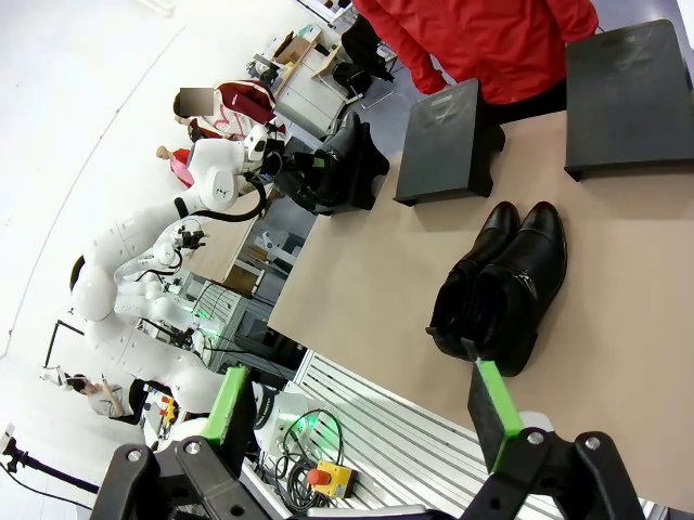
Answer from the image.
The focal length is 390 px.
pixel (393, 174) z distance from camera: 1.030 m
pixel (206, 193) depth estimate: 0.874 m
pixel (152, 88) depth: 4.232 m
pixel (462, 241) z-depth: 0.706 m
distance camera to pixel (247, 232): 1.938 m
